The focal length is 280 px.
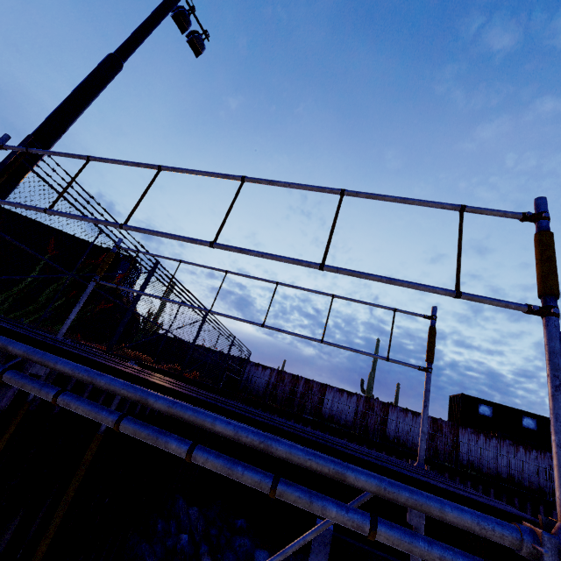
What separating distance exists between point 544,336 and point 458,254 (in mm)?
462

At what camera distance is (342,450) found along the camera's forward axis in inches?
45.6

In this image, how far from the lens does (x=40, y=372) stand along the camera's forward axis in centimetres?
298

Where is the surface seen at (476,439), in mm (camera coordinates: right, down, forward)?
(11481, 9323, 16438)

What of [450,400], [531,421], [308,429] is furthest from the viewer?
[450,400]

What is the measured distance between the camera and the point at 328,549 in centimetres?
980

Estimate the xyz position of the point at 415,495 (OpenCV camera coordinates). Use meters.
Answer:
(0.46, 0.73, 0.96)

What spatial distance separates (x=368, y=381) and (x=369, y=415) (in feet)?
36.9

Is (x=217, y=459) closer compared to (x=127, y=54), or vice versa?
(x=217, y=459)

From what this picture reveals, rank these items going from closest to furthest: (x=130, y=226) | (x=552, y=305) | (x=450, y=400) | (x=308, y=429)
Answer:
(x=552, y=305), (x=130, y=226), (x=308, y=429), (x=450, y=400)

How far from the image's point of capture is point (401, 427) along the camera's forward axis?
17.2 meters

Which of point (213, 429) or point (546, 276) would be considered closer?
point (213, 429)

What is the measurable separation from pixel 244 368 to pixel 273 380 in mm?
2530

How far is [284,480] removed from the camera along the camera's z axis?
40.9 inches

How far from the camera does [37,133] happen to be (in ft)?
16.8

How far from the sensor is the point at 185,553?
9.41 m

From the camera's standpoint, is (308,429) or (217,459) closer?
(217,459)

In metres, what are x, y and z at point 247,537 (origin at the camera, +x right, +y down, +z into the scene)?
(-1.51, 11.84, 12.91)

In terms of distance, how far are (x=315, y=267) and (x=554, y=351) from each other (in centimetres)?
101

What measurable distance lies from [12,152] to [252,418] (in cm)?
563

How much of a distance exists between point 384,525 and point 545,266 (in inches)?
49.0

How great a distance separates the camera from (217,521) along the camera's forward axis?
13305mm

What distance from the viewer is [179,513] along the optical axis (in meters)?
10.4
